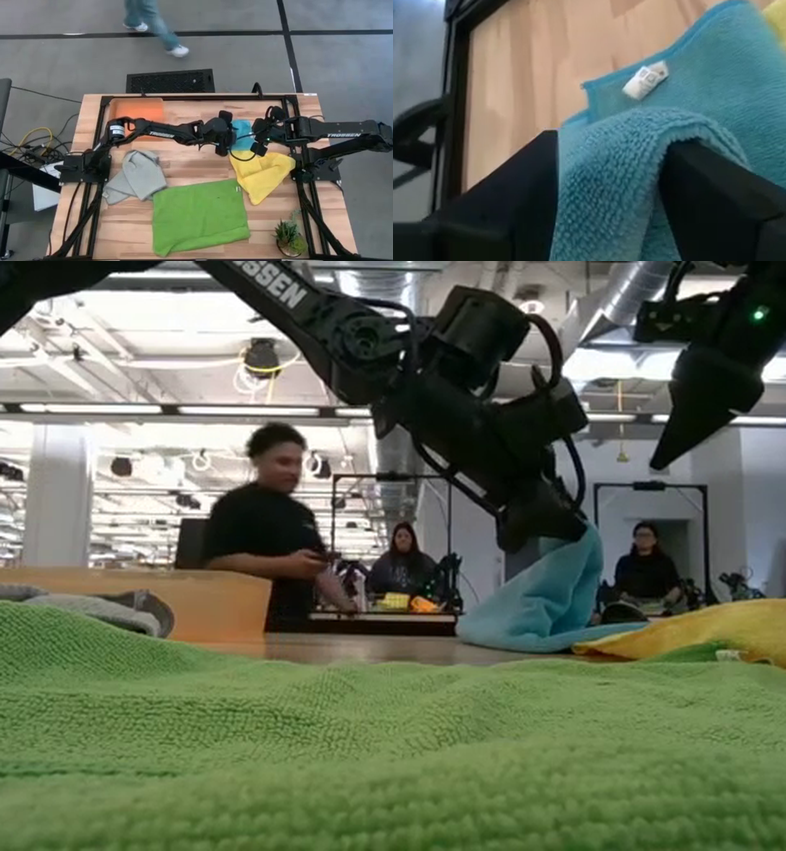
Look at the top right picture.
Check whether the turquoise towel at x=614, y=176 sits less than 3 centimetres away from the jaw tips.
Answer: Yes
